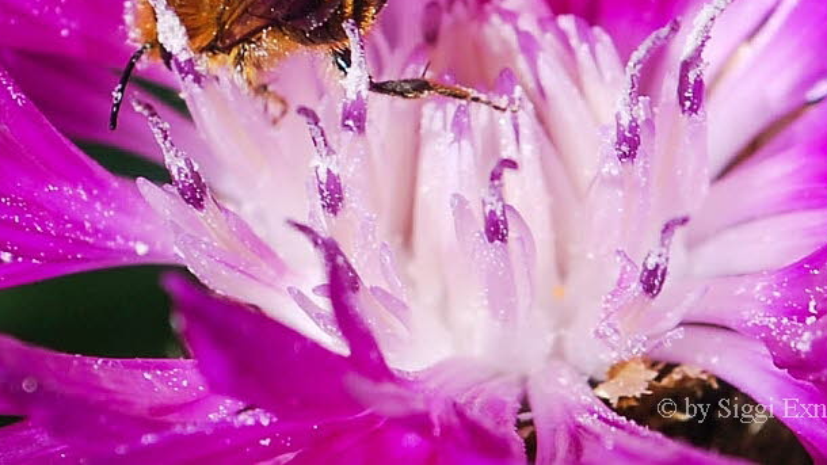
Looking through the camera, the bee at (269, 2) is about 8.7 cm away.
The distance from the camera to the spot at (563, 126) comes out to 9.5 cm.
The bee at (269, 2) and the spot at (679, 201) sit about 1.7 cm from each other.
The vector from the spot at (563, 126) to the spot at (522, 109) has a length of 0.3 cm.
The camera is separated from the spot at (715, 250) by 9.2 cm.
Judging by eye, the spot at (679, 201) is 9.1 cm from the camera.
